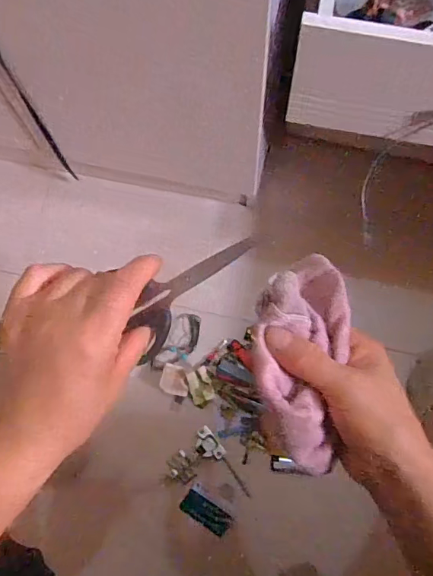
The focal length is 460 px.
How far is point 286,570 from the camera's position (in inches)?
25.08

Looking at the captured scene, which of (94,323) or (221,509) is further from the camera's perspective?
(221,509)

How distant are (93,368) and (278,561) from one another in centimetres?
56.8

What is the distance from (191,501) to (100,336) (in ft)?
1.886

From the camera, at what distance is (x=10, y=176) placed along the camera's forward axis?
1.078 m

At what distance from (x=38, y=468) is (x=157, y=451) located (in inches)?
20.61

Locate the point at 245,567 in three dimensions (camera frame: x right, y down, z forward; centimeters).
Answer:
(4.5, 44.9, 66.1)

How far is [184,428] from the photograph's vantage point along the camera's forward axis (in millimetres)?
762

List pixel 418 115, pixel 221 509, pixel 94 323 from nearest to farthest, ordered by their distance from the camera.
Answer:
pixel 94 323 → pixel 418 115 → pixel 221 509

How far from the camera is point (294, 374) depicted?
270 millimetres

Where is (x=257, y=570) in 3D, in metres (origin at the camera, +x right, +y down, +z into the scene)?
(0.064, 0.449, 0.653)

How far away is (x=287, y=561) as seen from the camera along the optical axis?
2.103 feet

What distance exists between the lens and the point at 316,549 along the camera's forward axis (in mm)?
628

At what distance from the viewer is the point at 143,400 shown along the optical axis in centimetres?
77.9

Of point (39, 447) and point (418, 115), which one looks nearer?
point (39, 447)

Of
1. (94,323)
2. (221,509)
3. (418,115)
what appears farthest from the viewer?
(221,509)

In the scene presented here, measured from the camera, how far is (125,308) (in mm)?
272

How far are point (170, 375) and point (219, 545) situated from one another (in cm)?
29.0

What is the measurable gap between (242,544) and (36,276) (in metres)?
0.589

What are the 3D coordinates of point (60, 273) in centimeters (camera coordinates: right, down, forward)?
(-9.9, -0.3, 29.9)

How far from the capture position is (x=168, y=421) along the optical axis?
769mm

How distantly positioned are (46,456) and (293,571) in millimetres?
542
